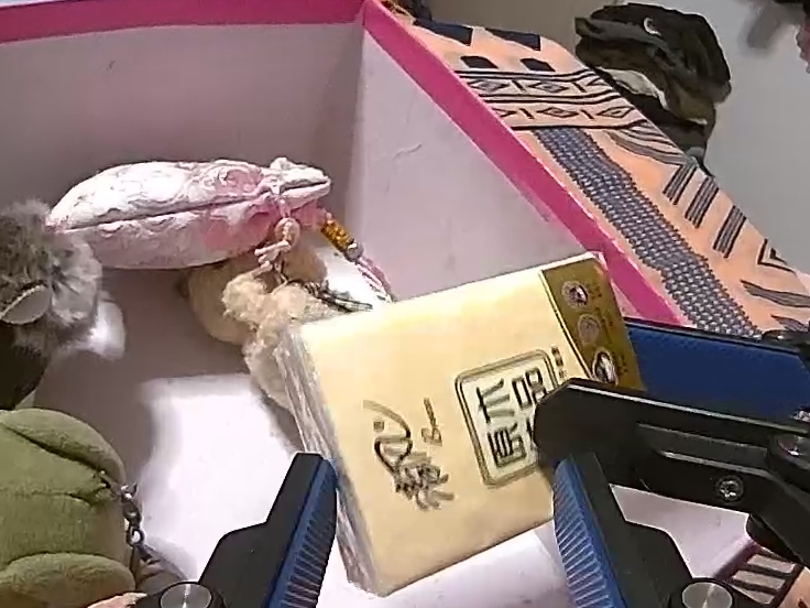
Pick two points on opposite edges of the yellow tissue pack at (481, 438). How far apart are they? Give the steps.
Real size ~ 4.9 cm
Edges: (430, 294), (517, 536)
Size in the image = sqrt((517 - 430)**2 + (536 - 294)**2) = 257 px
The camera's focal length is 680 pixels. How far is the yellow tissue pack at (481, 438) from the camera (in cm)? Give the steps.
Depth = focal length * real size / size in the image = 680 * 4.9 / 257 = 13.0 cm
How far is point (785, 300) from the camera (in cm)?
40.2
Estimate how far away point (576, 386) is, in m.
0.119
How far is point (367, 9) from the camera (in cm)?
24.1
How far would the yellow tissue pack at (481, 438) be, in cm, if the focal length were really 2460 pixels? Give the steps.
Depth = focal length * real size / size in the image = 2460 * 4.9 / 257 = 46.9 cm
